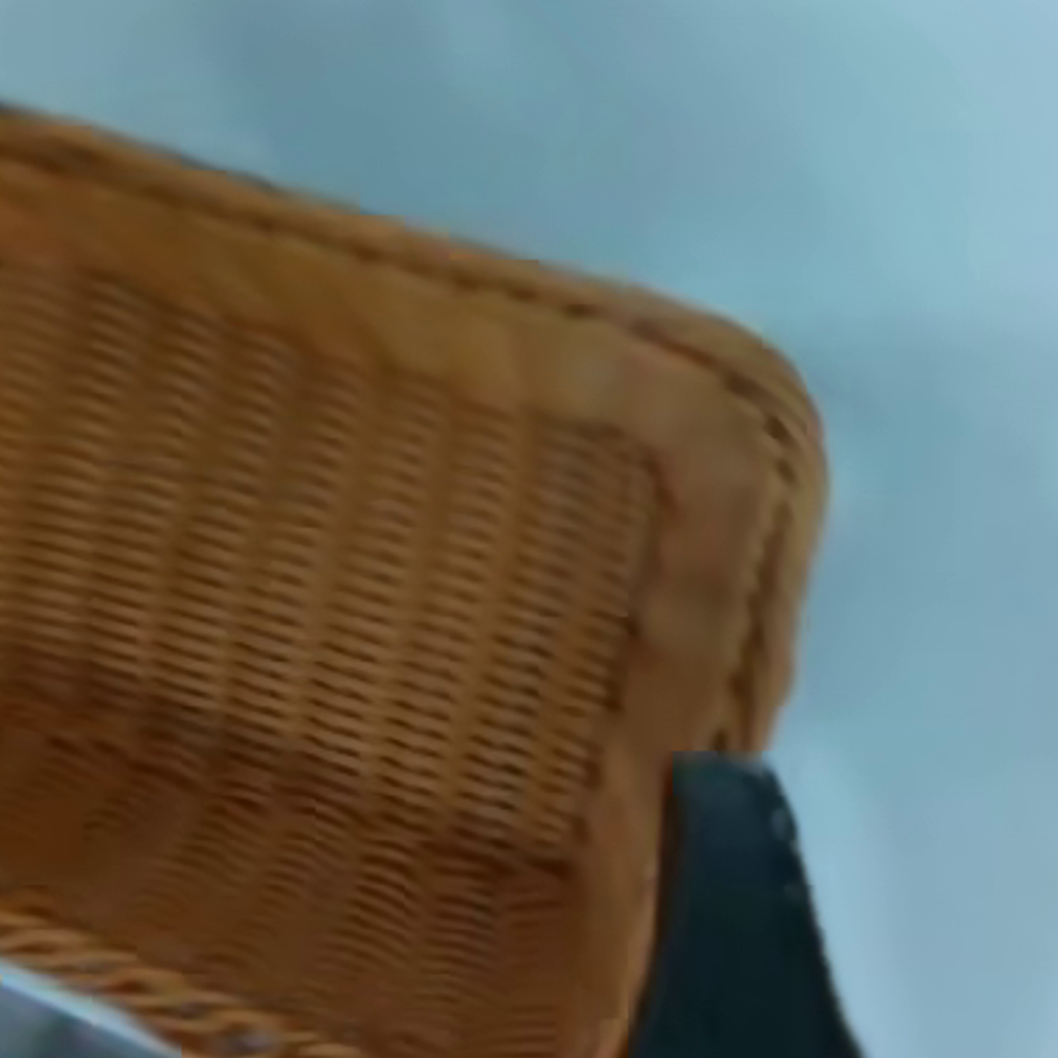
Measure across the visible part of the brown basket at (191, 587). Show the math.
Physical size: about 19.7 cm
Edge pixels: (57, 974), (288, 195)
Size in pixels = sqrt((288 - 57)^2 + (974 - 195)^2) = 813 px
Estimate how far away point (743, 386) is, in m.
0.366
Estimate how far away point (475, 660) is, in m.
0.486
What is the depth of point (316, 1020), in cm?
41.0
